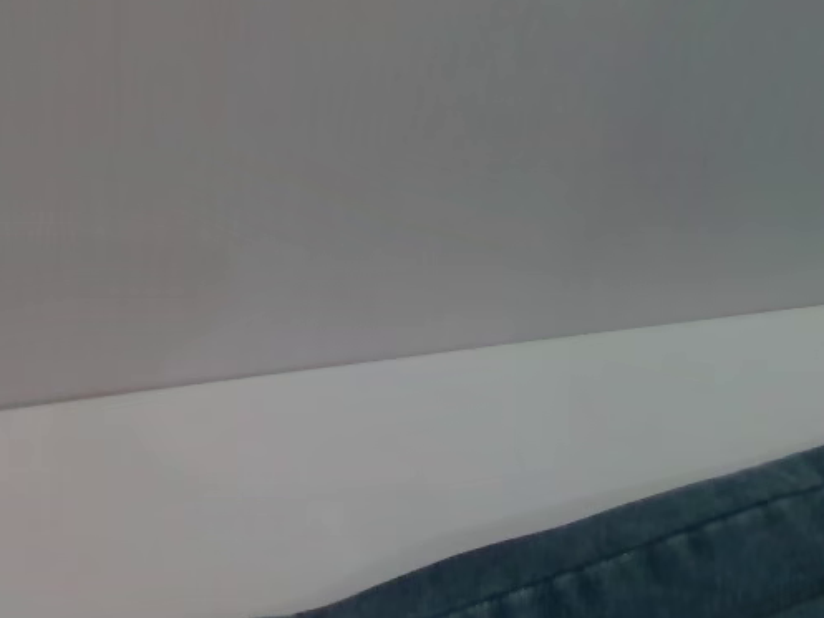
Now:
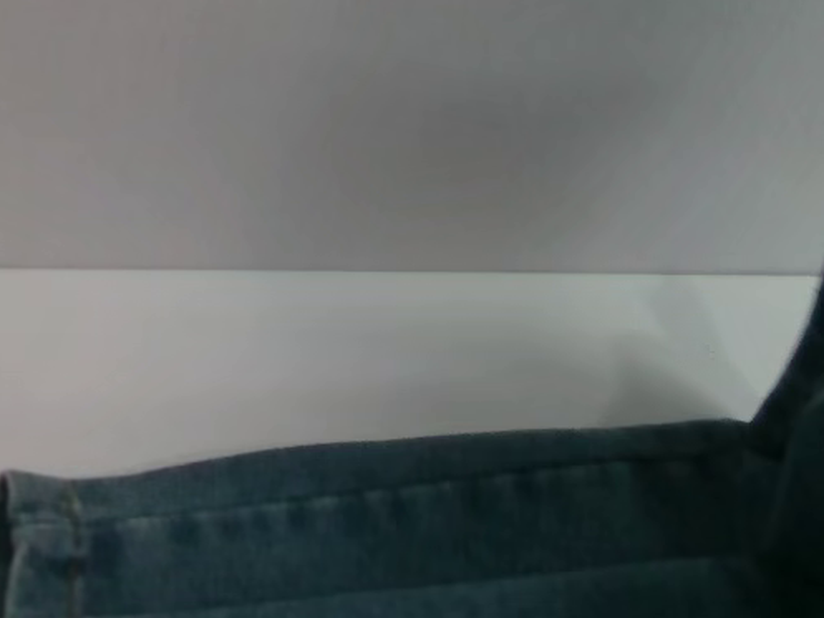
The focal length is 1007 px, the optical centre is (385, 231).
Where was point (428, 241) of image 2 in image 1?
[694, 291]
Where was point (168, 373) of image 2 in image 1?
[491, 446]
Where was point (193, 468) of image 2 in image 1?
[535, 536]
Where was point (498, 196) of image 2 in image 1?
[760, 246]
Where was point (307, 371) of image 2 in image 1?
[607, 432]
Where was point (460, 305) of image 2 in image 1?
[728, 348]
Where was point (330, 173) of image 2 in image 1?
[609, 249]
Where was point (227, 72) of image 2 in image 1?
[525, 184]
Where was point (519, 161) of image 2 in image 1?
[782, 214]
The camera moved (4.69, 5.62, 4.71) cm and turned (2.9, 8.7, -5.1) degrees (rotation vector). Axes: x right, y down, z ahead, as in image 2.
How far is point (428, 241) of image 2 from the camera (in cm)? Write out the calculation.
Match in image 1: (694, 291)
Lens distortion: small
Without the rotation = (694, 291) rotated by (-2.9, -8.7, 5.1) degrees = (526, 359)
Disparity in y = 359 - 241 = 118 px
Pixels from centre = 359 - 231 = 128 px
Depth = (focal length * move down - pixels from centre * move ahead) / disparity = (1007 * 5.62 - 128 * 4.71) / 118 = (5659.34 - 602.88) / 118 = 5056.46 / 118 = 42.9 cm
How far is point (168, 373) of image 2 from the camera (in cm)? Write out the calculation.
Match in image 1: (491, 446)
Lens distortion: small
Without the rotation = (491, 446) rotated by (-2.9, -8.7, 5.1) degrees = (316, 501)
Disparity in x = 316 - 168 = 148 px
Pixels from centre = 316 - 385 = -69 px
Depth = (focal length * move right - pixels from centre * move ahead) / disparity = (1007 * 4.69 - (-69) * 4.71) / 148 = (4722.83 - (-324.99)) / 148 = 5047.82 / 148 = 34.1 cm
